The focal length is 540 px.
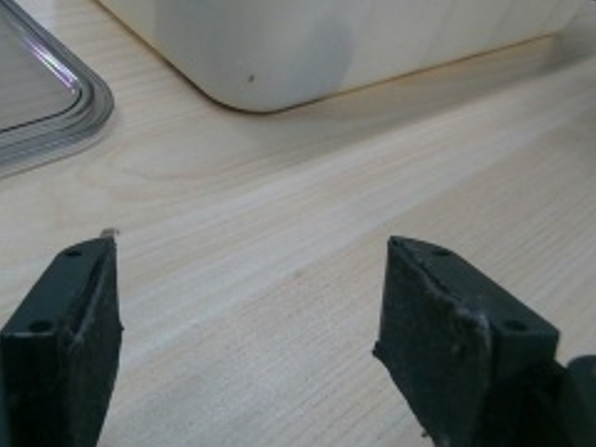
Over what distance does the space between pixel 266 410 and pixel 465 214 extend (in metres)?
0.118

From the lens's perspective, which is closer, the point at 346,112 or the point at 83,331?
the point at 83,331

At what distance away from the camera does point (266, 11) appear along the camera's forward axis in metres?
0.190

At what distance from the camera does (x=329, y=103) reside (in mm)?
248

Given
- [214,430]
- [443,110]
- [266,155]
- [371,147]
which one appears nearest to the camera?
[214,430]

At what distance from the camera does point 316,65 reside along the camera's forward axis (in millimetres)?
221

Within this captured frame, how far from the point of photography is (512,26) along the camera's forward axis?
31.9cm

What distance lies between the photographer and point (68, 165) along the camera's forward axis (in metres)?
0.176

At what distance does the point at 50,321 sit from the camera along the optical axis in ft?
0.215

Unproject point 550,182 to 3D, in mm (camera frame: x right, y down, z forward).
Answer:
(105, -17, 248)

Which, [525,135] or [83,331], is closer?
[83,331]

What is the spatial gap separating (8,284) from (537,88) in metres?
0.287

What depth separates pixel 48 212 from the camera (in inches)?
6.23

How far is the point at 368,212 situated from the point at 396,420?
8.0 cm

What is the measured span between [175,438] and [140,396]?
0.013 metres

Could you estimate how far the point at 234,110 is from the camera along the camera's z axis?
0.737 ft

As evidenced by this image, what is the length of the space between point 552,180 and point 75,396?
232mm

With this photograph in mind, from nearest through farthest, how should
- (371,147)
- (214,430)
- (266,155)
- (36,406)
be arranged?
(36,406) < (214,430) < (266,155) < (371,147)

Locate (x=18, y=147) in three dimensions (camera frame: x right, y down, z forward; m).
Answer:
(-0.096, -0.026, 0.173)

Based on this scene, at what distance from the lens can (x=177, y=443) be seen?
4.71 inches

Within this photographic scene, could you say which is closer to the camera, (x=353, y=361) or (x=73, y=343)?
(x=73, y=343)

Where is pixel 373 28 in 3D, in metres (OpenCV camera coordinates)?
(0.030, -0.079, 0.230)

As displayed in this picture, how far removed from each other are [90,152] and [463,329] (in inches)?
5.81
